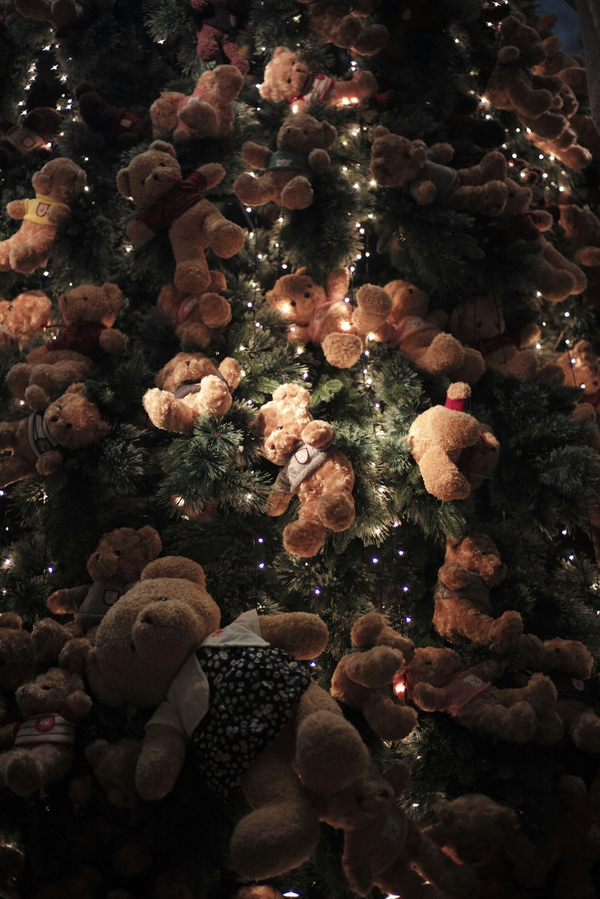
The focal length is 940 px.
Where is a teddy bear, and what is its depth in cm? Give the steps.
Pixel: (228, 708)
Opposite edges: (134, 586), (317, 839)
Span in pixels = sqrt((317 - 134)**2 + (839 - 586)**2) = 312 px
Actual span ~ 62.0 cm
Depth = focal length * actual span / span in pixels = 940 * 62.0 / 312 = 186.8 cm
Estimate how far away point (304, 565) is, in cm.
239.5
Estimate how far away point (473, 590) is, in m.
2.320
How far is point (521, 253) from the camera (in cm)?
273.3
